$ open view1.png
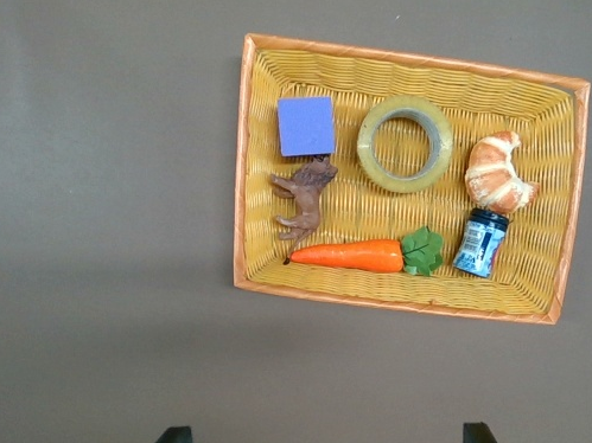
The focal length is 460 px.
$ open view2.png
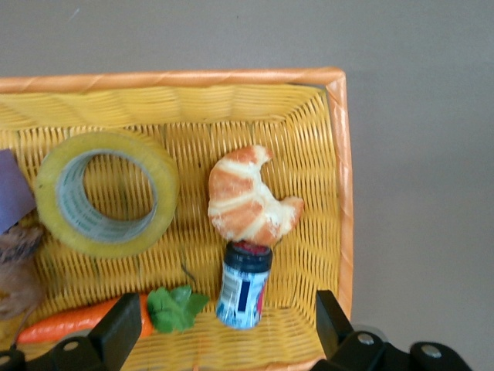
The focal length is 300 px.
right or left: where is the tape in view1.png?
right

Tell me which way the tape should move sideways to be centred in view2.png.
right

